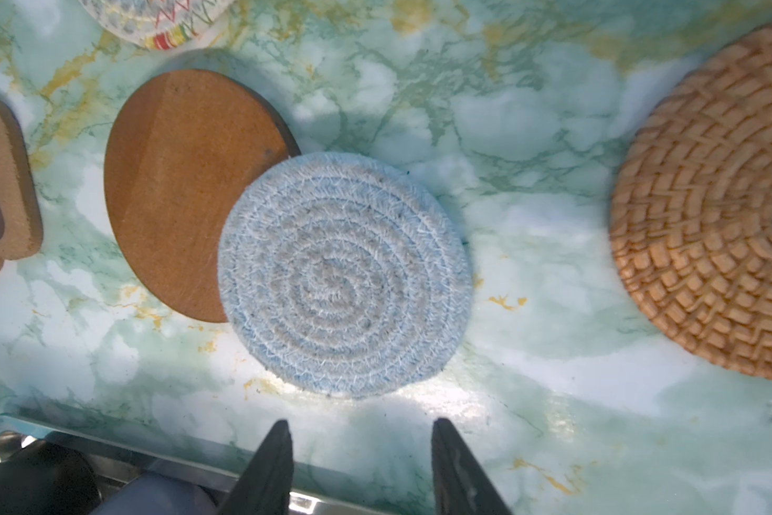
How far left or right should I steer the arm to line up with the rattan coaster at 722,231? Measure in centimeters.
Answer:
11.9 cm to the right.
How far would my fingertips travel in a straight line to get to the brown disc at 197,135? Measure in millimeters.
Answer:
130 mm.
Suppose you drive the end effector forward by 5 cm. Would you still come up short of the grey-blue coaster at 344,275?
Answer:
Yes.
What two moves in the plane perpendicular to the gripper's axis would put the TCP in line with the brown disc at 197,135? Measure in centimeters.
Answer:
6.9 cm to the left / 5.7 cm up.
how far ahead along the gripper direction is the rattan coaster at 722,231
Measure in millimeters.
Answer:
41 mm.
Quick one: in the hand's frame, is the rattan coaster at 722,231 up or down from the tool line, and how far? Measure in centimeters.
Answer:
3.9 cm up.
